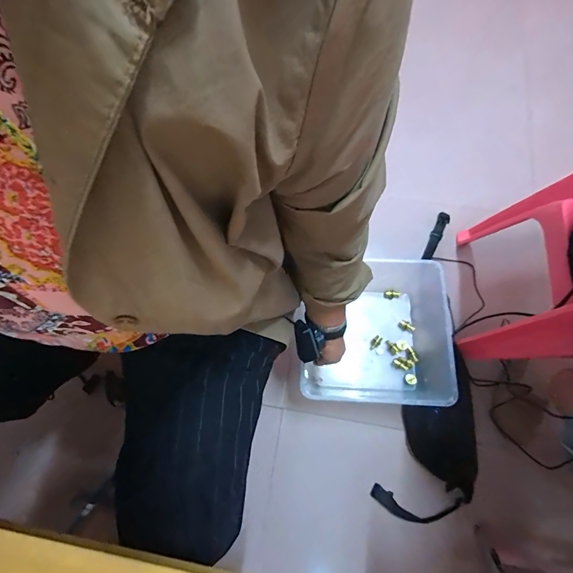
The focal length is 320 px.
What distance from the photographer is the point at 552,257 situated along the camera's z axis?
0.538m

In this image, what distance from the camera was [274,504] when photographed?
0.698 metres

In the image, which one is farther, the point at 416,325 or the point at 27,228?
the point at 416,325

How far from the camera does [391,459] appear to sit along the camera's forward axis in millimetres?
715

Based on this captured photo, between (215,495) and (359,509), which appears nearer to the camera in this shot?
(215,495)

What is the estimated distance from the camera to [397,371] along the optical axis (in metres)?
0.767

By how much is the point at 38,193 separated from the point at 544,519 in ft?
3.529

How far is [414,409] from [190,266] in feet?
2.343

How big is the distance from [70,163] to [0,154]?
58 mm

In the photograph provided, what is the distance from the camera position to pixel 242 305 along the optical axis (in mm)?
234

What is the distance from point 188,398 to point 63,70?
1.062 ft

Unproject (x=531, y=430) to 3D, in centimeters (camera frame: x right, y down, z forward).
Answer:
(46.8, 27.6, 61.1)

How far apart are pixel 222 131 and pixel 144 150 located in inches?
1.33

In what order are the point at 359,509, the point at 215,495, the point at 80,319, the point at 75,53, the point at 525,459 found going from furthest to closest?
1. the point at 525,459
2. the point at 359,509
3. the point at 215,495
4. the point at 80,319
5. the point at 75,53

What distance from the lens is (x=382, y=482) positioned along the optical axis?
70.1 centimetres

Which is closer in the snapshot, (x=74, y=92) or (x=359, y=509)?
(x=74, y=92)

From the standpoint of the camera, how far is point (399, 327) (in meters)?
0.793

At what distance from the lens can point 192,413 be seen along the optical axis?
35.0 centimetres

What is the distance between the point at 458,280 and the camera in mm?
847

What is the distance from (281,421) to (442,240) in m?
0.642

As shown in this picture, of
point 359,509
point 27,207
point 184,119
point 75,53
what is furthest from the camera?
point 359,509

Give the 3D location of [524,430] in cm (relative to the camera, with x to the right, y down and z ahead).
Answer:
(46.1, 27.9, 61.8)

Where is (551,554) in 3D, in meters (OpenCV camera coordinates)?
(0.573, 0.579, 0.690)
